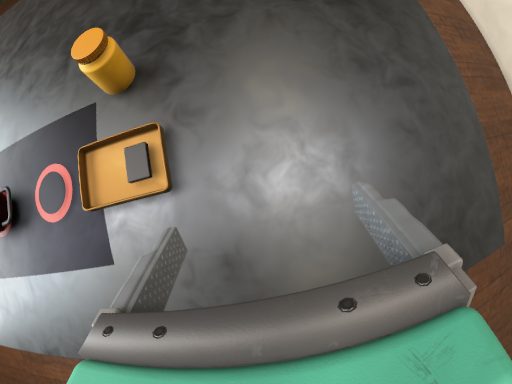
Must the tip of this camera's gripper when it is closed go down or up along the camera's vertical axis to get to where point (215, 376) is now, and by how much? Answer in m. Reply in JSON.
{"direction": "down", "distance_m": 0.022}

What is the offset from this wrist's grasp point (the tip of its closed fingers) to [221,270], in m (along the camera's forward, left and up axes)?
(0.205, 0.056, -0.099)

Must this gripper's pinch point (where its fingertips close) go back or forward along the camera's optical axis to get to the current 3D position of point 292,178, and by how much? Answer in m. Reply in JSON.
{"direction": "forward", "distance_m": 0.220}

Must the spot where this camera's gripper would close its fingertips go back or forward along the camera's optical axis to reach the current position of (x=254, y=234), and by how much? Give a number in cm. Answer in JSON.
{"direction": "forward", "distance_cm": 21.1}

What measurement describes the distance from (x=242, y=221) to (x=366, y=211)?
25.8 cm

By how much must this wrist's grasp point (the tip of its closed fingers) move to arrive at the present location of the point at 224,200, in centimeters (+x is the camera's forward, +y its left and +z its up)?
(21.6, 5.2, 0.5)

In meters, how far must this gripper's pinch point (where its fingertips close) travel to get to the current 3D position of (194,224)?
0.235

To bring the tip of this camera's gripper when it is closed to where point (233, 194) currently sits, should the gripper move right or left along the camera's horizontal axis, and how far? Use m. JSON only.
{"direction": "left", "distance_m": 0.038}

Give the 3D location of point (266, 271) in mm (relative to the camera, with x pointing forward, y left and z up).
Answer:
(358, -15, -117)

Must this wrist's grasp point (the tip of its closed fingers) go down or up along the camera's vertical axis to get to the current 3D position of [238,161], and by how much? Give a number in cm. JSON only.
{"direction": "up", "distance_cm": 6.3}

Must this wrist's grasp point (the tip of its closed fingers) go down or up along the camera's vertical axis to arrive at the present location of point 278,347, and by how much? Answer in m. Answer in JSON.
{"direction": "down", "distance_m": 0.017}

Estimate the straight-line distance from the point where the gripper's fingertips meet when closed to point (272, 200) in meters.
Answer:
0.218

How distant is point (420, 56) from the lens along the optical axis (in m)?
0.403

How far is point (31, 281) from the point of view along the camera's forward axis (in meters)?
0.345

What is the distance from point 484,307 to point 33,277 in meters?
2.371

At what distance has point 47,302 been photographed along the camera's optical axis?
1.123 feet

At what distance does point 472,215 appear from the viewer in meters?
0.370

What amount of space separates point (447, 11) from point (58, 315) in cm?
308.9

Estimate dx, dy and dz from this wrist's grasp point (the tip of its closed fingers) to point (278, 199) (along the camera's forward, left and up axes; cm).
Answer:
(21.7, -2.8, 0.6)

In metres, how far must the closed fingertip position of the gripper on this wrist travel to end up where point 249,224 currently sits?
0.215
